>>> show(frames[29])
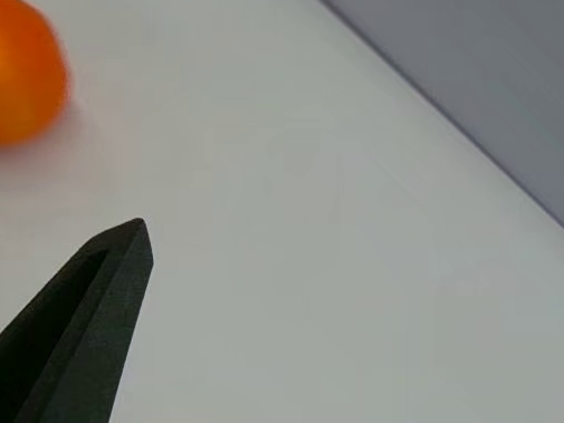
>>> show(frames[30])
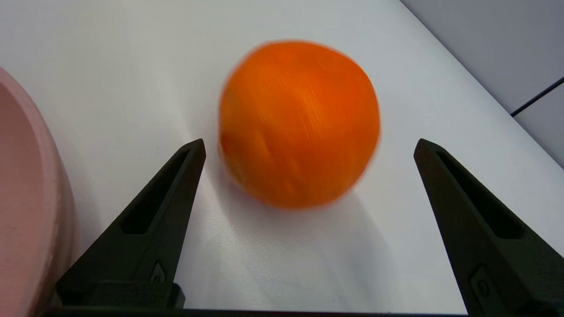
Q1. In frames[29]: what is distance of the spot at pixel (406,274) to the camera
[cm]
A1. Somewhere near 40.7 cm.

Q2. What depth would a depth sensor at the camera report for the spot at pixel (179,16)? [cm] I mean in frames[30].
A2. The depth is 23.6 cm.

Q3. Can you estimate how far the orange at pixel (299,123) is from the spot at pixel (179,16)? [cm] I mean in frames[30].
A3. Somewhere around 19.0 cm.

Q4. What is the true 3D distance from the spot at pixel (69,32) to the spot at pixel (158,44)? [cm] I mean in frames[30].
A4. Just about 5.8 cm.

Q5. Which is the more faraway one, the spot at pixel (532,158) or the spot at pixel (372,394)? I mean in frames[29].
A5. That's the spot at pixel (532,158).

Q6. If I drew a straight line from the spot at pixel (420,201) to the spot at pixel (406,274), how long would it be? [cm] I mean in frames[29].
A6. Just about 5.2 cm.

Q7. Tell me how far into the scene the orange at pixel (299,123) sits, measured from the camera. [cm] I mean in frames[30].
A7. The orange at pixel (299,123) sits about 10.9 cm away.

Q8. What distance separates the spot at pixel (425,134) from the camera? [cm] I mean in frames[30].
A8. Roughly 21.8 cm.

